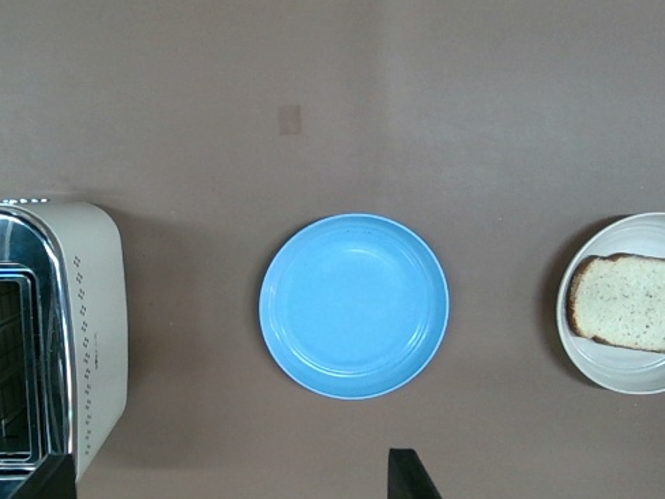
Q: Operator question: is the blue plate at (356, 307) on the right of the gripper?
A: yes
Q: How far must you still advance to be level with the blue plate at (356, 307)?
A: 15.8 inches
